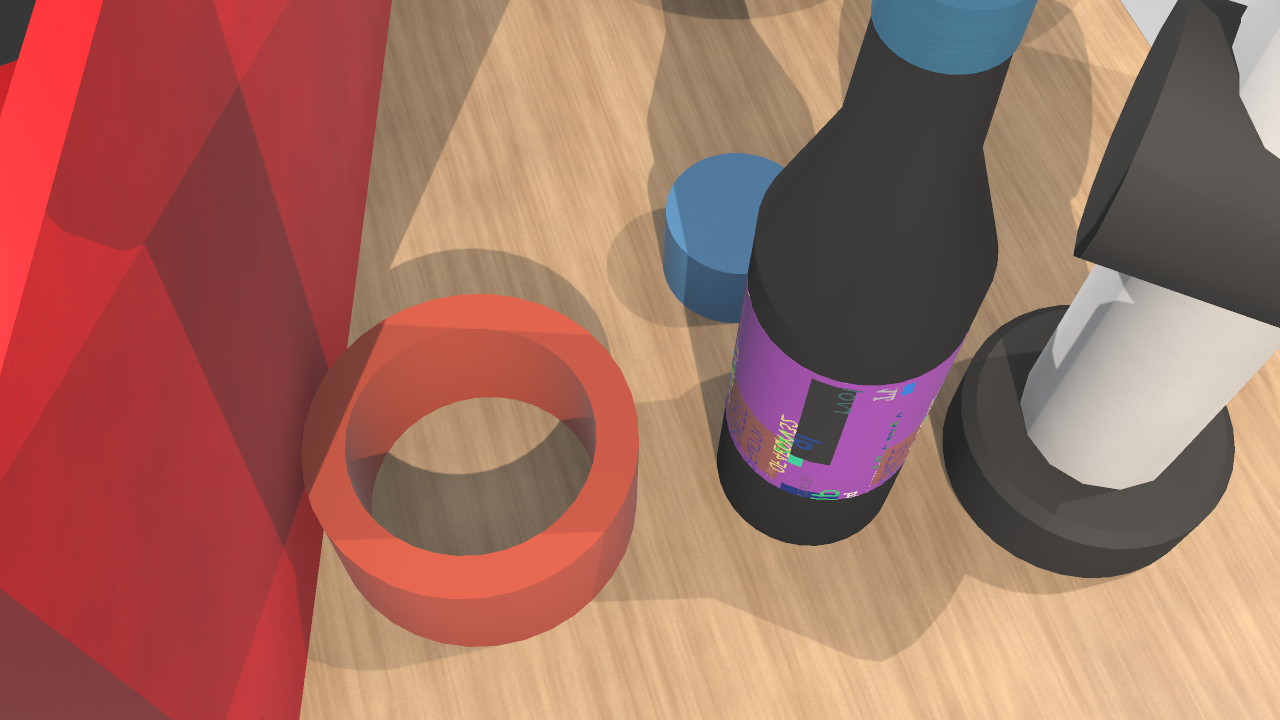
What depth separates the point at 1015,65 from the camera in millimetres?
524

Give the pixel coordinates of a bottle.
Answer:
(867, 273)

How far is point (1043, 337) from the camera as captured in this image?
1.385 ft

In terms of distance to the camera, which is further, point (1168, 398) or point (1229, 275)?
point (1168, 398)

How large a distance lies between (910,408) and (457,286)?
7.60 inches

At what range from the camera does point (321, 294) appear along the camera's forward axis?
0.415 metres

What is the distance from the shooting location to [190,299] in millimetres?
289

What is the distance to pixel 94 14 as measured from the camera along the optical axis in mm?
237

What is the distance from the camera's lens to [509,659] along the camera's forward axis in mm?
403

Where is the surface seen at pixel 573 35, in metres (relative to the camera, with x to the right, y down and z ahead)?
(-0.028, -0.134, 0.528)

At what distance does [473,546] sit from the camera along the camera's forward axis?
420mm

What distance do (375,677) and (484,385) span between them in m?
0.103

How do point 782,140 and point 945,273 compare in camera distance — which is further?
point 782,140

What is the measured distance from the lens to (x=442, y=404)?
0.443 m

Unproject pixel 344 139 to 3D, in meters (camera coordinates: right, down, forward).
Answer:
(-0.104, -0.077, 0.447)

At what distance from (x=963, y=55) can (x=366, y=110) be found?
0.300 m

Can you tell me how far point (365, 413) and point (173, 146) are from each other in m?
0.142
